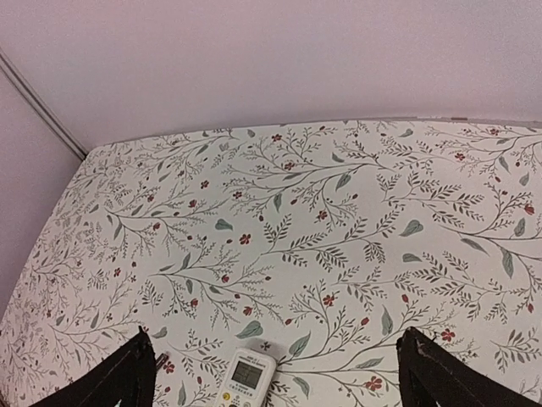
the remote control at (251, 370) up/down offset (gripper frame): 18.3 centimetres down.
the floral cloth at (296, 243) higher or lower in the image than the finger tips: Higher.
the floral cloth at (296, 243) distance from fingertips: 26.8 centimetres.
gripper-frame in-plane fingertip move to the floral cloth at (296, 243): 3.1 centimetres to the right, 11.4 centimetres down.
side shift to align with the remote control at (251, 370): 2.3 centimetres to the left.
